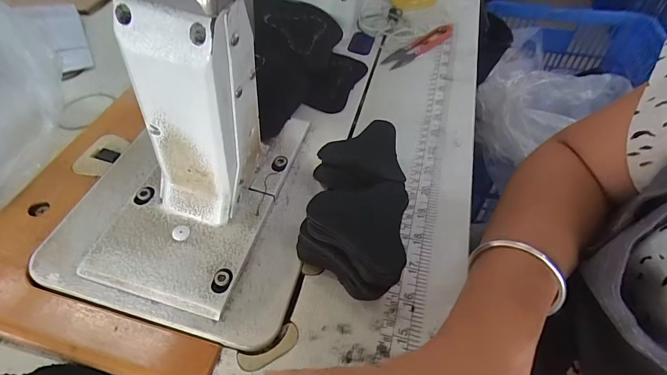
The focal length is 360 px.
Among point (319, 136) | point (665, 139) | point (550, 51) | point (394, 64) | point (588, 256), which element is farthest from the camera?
point (550, 51)

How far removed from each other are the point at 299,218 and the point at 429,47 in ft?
1.076

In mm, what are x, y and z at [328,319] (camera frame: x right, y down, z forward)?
(-3, 89, 246)

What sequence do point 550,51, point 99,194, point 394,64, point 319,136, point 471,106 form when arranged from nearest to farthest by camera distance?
point 99,194 < point 319,136 < point 471,106 < point 394,64 < point 550,51

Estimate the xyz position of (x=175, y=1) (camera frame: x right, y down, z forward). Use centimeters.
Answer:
(-7.3, -8.6, 16.8)

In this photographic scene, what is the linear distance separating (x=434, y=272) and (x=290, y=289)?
0.105m

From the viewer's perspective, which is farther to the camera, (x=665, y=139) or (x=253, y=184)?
(x=253, y=184)

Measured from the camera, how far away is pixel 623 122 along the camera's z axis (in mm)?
248

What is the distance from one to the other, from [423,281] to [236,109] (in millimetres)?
175

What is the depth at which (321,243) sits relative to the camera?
0.768ft

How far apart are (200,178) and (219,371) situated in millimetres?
124

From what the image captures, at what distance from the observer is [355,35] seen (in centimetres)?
49.4

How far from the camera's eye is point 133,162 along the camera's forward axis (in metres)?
0.305

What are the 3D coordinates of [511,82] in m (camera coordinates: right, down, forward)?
(0.273, -0.161, 0.558)

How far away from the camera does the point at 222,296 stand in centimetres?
24.1

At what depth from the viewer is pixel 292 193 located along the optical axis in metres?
0.309

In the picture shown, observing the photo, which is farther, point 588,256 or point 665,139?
point 588,256

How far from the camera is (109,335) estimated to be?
229 mm

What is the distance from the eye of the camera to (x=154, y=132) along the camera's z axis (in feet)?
0.742

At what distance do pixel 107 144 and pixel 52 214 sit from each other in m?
0.073

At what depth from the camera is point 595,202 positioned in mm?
258

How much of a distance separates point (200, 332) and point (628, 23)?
1354 mm

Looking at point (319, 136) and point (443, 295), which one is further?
point (319, 136)
